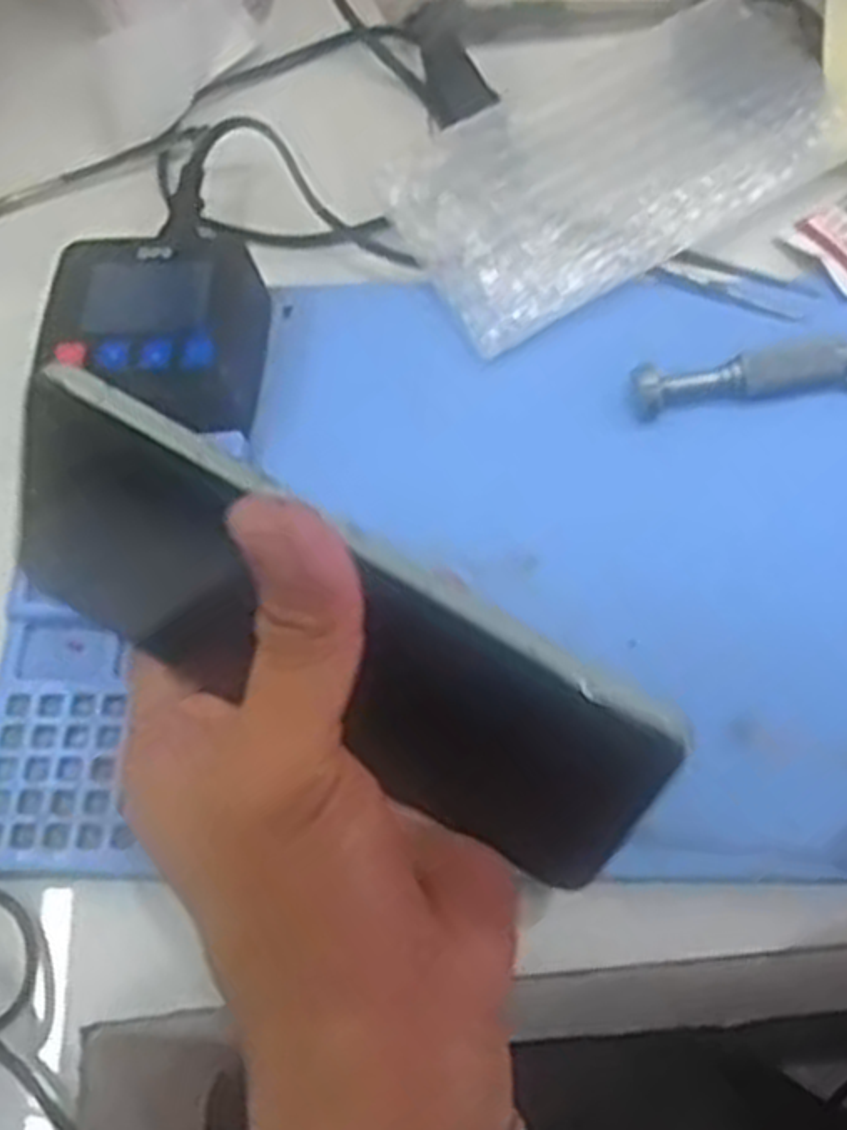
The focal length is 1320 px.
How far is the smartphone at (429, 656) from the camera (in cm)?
30.0
